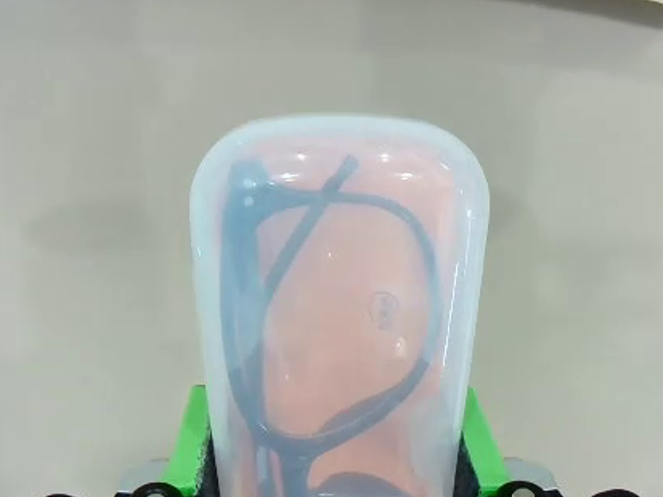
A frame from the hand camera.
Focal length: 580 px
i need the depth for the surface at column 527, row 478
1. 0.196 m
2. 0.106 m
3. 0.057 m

2

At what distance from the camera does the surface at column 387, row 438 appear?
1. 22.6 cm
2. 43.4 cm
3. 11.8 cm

3

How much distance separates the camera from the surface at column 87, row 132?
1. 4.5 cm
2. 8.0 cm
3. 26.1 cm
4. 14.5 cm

3

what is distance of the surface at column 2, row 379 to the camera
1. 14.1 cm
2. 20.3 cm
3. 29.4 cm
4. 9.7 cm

3

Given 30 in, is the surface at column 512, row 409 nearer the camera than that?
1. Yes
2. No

1

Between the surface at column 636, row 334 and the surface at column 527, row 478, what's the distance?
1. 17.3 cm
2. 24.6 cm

2

